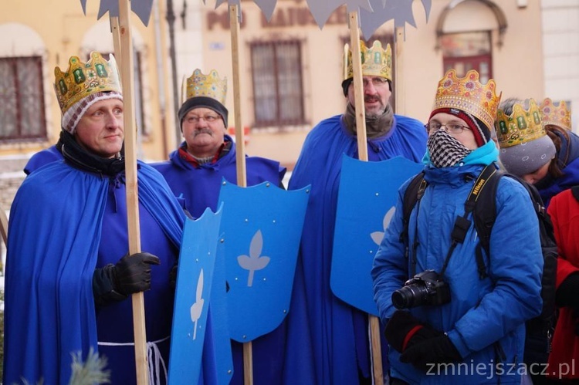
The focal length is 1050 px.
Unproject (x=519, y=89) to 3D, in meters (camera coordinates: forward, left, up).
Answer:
(18.38, -4.04, 1.81)

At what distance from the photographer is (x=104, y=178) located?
3887 mm

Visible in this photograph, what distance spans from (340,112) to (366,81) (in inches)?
504

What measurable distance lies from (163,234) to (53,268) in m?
0.47

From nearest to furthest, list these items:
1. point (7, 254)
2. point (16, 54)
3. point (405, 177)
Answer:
1. point (7, 254)
2. point (405, 177)
3. point (16, 54)

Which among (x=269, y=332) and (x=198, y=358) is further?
(x=269, y=332)

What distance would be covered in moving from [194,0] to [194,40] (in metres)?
0.66

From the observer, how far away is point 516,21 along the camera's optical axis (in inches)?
712

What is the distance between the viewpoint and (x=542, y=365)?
3930 mm

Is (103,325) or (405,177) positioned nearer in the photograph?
(103,325)

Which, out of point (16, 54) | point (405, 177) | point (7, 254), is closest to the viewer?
point (7, 254)

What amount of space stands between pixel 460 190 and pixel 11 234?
5.24 feet

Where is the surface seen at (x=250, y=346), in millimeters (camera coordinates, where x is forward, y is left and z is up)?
(5043, 188, -741)

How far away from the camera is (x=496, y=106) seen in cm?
384

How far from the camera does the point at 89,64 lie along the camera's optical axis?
3.95 meters

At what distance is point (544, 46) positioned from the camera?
18328 mm

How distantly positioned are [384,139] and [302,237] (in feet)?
2.13

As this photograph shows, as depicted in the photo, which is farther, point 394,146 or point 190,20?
point 190,20

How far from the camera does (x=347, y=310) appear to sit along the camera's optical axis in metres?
5.13

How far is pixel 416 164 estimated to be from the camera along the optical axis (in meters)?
4.86

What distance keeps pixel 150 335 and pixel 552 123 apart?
218 cm

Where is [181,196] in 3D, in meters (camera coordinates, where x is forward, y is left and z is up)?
(5.36, 0.55, -0.02)

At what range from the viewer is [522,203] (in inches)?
135
